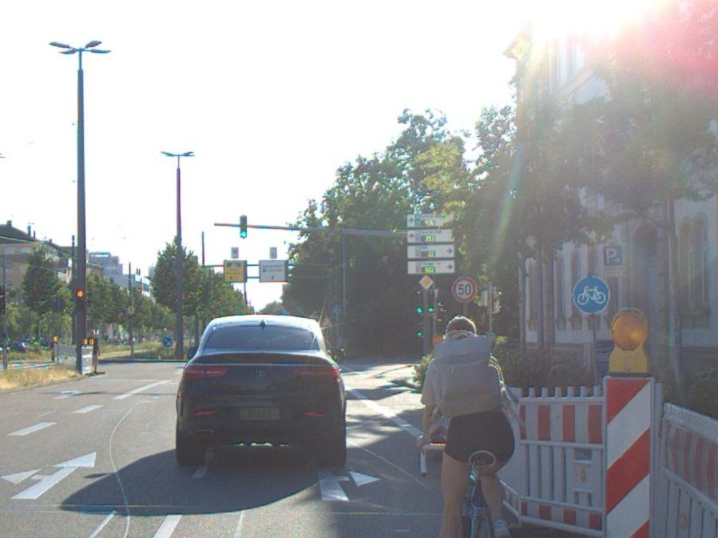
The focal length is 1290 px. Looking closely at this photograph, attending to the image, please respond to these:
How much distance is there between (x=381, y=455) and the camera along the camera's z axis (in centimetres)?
1671

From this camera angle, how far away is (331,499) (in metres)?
12.1

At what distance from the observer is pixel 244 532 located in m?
10.2

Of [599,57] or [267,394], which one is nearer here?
[267,394]

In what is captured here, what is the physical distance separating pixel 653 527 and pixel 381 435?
13234 millimetres

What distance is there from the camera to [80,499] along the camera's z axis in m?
12.0

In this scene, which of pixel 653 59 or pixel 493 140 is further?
pixel 493 140

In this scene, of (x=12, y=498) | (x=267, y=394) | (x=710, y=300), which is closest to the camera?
(x=12, y=498)

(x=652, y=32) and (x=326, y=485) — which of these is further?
(x=652, y=32)

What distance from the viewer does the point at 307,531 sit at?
10.1m

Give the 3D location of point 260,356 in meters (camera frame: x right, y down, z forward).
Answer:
(-1.09, 0.93, 14.29)

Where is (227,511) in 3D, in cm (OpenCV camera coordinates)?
(-116, 204, 1132)

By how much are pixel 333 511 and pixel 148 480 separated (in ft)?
10.1

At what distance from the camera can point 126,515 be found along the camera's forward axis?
1095 centimetres

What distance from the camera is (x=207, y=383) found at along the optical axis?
1419 centimetres

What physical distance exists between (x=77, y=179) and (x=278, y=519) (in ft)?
136

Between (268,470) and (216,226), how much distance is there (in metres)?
35.8

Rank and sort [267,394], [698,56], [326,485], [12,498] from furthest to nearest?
[698,56] → [267,394] → [326,485] → [12,498]

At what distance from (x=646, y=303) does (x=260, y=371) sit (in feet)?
77.4

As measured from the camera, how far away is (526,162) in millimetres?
30211

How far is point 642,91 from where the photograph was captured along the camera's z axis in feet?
63.2

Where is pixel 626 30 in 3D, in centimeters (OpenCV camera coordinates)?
(386, -329, 1901)

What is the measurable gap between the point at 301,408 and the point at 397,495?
2.11m
